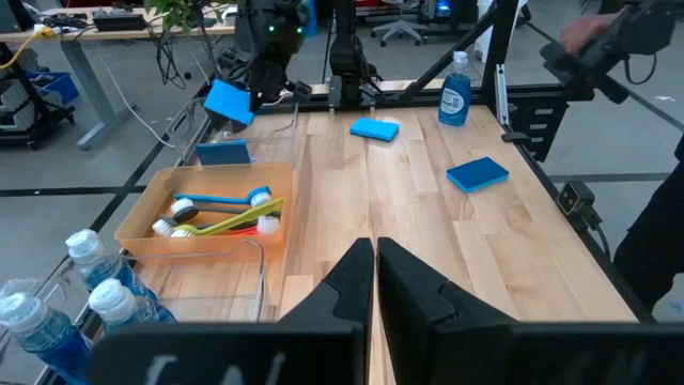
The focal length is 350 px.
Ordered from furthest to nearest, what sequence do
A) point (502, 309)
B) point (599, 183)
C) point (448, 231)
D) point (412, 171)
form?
point (599, 183)
point (412, 171)
point (448, 231)
point (502, 309)

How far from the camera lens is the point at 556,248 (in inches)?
21.26

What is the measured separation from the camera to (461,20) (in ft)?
14.344

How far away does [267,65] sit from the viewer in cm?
58.4

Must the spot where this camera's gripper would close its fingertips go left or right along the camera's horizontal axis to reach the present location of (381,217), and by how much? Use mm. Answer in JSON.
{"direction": "right", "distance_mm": 54}

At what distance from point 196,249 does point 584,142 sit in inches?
102.29

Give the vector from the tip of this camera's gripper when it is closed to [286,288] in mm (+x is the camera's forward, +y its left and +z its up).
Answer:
(399, 95, -117)

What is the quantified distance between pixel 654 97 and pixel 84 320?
12.499 feet

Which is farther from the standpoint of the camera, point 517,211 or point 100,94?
point 100,94

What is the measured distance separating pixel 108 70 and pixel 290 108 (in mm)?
3411

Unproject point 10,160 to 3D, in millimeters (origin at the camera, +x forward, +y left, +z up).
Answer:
(2430, 2372, 245)

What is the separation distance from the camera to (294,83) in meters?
0.669

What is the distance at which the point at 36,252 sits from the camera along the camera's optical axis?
1.749m

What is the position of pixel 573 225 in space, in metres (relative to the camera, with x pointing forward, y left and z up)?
(0.576, -0.383, -0.049)

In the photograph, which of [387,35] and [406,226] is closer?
[406,226]

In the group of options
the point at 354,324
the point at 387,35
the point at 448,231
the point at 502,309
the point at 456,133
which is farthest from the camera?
the point at 387,35

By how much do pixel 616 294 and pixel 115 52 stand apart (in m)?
5.063

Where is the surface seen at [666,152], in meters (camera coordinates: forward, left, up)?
(2.201, -2.067, 0.277)

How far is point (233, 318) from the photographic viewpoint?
0.477 m

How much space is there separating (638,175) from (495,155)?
190.9 cm

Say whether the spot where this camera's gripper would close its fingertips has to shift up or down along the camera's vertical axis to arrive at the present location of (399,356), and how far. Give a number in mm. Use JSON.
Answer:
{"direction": "down", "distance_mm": 19}

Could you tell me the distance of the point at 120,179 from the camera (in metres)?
2.215

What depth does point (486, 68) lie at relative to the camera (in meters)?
0.884

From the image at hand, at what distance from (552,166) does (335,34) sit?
184.5 centimetres

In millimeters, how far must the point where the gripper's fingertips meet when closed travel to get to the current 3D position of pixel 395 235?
478

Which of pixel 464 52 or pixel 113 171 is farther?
pixel 113 171

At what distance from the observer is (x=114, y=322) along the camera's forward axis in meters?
0.324
